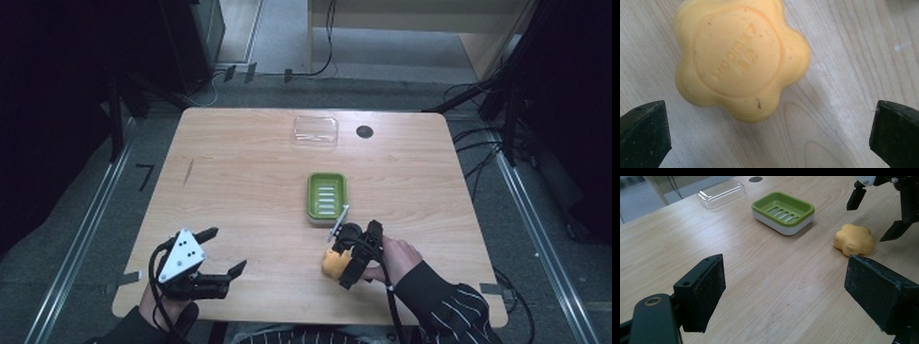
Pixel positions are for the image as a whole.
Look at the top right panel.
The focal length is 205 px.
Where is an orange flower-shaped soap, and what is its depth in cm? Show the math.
Location: (741, 52)
Edges: (682, 55), (809, 55)
Size in pixels = 809 - 682 = 127 px
Physical size ≈ 5.2 cm
Depth = focal length · physical size / size in pixels = 205 · 5.2 / 127 = 8.4 cm
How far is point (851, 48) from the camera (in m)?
0.12
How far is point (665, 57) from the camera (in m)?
0.12
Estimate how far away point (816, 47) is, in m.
0.12
